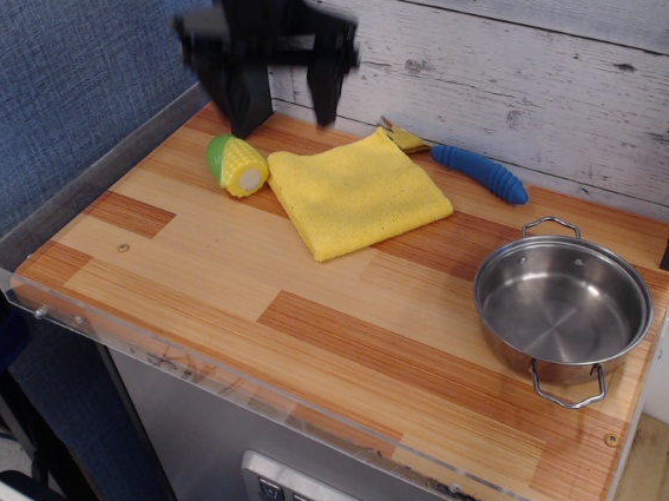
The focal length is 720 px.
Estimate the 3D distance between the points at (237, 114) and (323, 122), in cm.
5.4
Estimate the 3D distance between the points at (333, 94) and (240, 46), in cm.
6.0
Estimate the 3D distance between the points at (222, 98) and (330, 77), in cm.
7.0
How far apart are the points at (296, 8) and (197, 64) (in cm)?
6.3
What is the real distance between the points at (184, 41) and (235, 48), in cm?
2.8
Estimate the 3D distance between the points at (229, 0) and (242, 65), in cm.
5.0
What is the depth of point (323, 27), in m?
0.38
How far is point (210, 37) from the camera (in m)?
0.38
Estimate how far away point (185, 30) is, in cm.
38.8
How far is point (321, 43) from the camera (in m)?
0.39
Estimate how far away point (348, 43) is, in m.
0.39
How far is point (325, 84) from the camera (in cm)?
39.6
